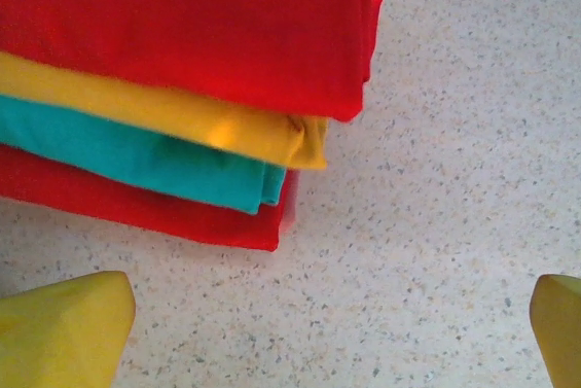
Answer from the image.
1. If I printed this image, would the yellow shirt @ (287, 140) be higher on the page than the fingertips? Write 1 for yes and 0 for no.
1.
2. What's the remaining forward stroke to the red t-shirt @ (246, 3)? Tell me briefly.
3.7 in ahead.
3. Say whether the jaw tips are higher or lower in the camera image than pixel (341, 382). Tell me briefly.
The jaw tips are higher in the camera image.
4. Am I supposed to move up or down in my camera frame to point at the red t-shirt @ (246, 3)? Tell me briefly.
Up, in the camera frame.
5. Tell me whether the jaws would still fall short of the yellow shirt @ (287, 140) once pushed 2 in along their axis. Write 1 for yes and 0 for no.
1
